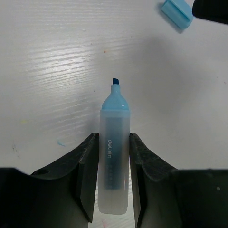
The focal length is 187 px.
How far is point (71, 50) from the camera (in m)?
0.17
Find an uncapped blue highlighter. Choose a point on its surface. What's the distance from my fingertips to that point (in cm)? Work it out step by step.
Where the fingertips would meet: pixel (114, 137), depth ≈ 14.9 cm
Uncapped blue highlighter: pixel (114, 157), depth ≈ 14.0 cm
Forward = object depth - fingertip depth = 14.0 - 14.9 = -0.9 cm
Right of the fingertips ≈ 0.0 cm
Down from the fingertips ≈ 1.4 cm
Total distance = sqrt(forward^2 + right^2 + down^2) = sqrt((-0.9)^2 + 0.0^2 + 1.4^2) = 1.7 cm
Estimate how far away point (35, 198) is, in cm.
4.5
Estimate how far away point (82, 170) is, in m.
0.08
